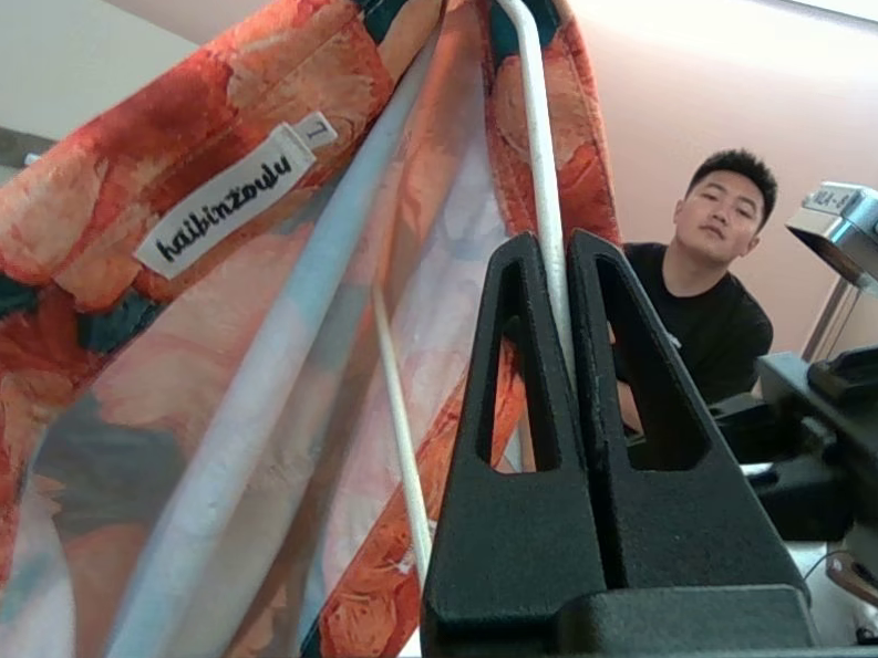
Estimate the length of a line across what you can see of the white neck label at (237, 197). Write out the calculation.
True size ≈ 1.3 cm
Endpoints: (219, 173), (254, 218)
Size in pixels = sqrt((254 - 219)^2 + (218 - 173)^2) = 57 px
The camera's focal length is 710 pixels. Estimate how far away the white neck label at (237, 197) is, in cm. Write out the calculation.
Depth = focal length * true size / size in pixels = 710 * 1.3 / 57 = 16.2 cm
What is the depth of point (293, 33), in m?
0.164
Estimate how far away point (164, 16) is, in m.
1.866
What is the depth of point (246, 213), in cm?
17.4
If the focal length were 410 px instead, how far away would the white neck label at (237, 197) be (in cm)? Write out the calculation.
Depth = focal length * true size / size in pixels = 410 * 1.3 / 57 = 9.4 cm
